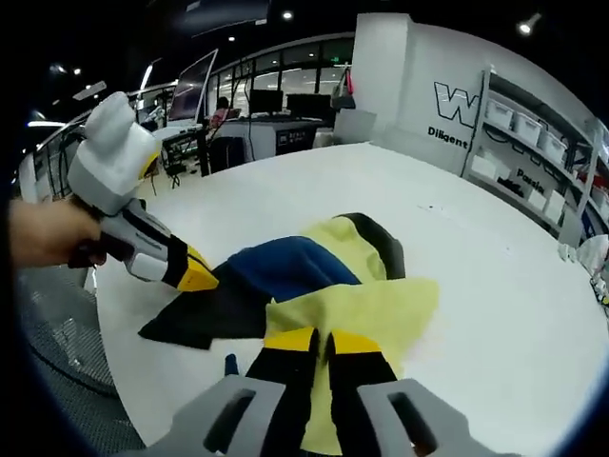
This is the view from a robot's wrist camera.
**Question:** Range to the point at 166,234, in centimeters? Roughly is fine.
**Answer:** The point at 166,234 sits about 16 cm away.

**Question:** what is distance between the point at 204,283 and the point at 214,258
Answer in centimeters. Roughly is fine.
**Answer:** Just about 6 cm.

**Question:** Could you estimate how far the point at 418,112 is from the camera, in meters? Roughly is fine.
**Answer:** 1.88 m from the camera.

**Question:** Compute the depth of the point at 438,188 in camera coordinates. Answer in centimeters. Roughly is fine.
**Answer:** Roughly 54 cm from the viewpoint.

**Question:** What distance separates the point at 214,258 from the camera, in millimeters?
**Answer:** That's 226 mm.

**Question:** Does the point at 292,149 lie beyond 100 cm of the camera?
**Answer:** yes

